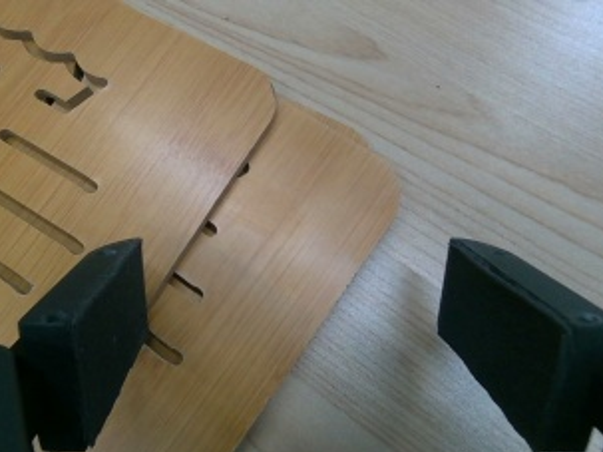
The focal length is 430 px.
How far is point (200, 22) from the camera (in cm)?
14.0
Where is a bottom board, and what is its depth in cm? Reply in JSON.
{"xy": [303, 214], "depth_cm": 11.2}
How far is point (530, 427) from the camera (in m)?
0.07
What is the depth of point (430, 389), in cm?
10.6
